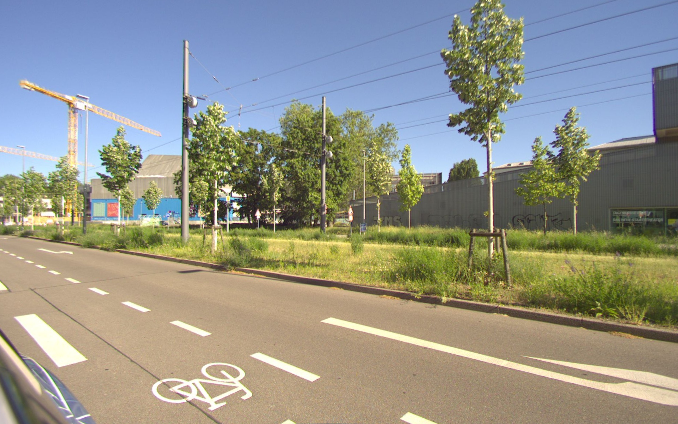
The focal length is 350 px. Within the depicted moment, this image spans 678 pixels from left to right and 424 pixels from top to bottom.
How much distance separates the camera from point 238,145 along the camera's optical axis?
13612mm

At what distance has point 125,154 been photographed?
20059mm

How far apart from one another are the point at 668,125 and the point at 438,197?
1983cm

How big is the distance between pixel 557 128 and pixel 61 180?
108 ft

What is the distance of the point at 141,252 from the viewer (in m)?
14.3

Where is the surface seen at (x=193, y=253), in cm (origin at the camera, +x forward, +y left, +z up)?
(1323, 528, -154)

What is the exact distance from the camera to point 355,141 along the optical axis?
5460cm

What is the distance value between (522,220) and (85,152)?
119ft

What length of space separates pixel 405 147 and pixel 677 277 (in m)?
29.9

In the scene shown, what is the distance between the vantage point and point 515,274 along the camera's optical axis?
666cm

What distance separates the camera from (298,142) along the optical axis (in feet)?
161

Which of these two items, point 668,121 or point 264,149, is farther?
point 264,149

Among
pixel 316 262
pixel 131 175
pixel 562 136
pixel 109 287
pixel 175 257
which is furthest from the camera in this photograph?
pixel 131 175

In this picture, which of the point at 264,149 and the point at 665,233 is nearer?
the point at 665,233

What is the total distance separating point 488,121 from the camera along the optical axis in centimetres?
703

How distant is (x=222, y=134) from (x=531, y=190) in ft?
83.6

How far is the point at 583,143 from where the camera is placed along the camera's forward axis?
14.9m

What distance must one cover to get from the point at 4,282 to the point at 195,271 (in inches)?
170

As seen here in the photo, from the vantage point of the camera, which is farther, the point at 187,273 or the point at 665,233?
the point at 665,233

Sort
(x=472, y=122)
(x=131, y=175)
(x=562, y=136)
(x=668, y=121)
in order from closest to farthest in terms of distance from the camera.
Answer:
(x=472, y=122), (x=562, y=136), (x=131, y=175), (x=668, y=121)

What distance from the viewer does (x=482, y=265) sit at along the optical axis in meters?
6.07

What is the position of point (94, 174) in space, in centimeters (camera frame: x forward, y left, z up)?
(1928, 1307, 192)

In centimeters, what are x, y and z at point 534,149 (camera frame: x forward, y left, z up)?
(2857, -1626, 478)
